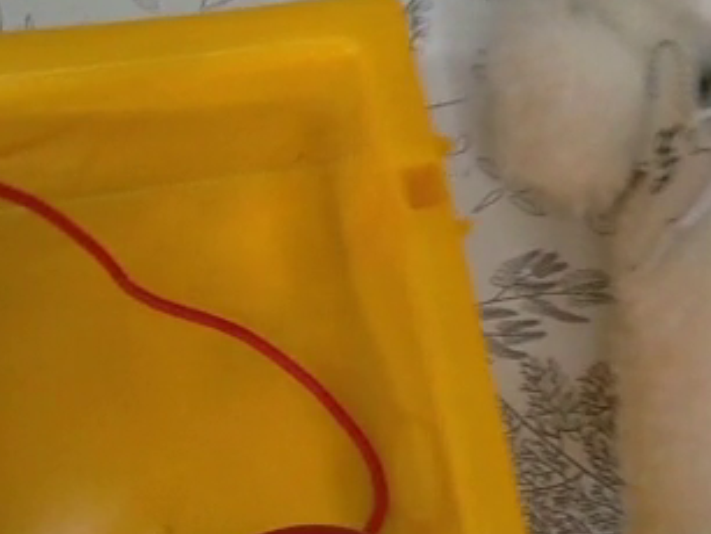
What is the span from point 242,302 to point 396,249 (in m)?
0.076

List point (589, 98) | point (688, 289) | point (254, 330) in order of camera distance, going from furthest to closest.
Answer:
point (254, 330)
point (589, 98)
point (688, 289)

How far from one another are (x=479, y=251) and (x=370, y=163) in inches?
3.18

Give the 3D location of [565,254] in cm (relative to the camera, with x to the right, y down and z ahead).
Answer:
(5.5, -0.3, 23.1)

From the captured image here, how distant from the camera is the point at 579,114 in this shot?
0.645 ft

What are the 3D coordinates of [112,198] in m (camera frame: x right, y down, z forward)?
(-0.056, -0.016, 0.219)

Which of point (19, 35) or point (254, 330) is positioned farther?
point (254, 330)

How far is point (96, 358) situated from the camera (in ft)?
0.704

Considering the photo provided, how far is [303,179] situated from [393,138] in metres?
0.075

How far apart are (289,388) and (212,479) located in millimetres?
27

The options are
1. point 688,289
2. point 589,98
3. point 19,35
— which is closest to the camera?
point 19,35

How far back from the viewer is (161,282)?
21.8 cm

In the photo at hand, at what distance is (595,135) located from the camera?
198 millimetres

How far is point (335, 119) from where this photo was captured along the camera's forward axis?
172 millimetres

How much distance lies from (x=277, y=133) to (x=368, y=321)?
5.4 centimetres

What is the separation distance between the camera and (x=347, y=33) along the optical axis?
0.151 m

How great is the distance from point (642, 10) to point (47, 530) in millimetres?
171

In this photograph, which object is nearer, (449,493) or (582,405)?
(449,493)

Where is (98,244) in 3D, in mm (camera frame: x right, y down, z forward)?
(-58, -5, 218)

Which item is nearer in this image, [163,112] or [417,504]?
[163,112]

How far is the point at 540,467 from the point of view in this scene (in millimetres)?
223

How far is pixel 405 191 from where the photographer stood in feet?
0.490

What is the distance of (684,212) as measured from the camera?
16.8 cm
